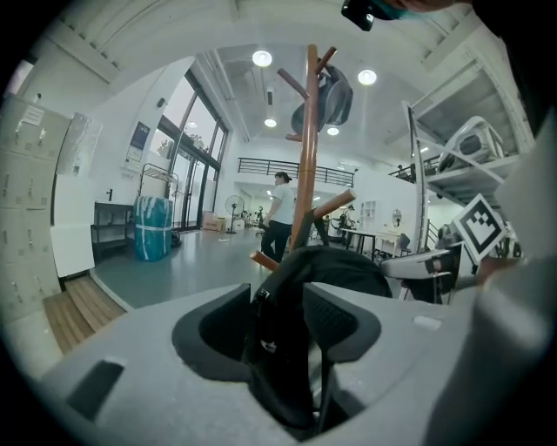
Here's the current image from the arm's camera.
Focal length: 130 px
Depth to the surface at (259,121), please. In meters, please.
4.684 m.
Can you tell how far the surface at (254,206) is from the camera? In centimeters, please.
605.5 cm.
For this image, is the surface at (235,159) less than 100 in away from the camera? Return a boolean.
False
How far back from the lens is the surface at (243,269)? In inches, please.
74.3 in.
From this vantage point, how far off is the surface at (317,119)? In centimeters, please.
23.2 cm.
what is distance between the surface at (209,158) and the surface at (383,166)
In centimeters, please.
743.8 cm.
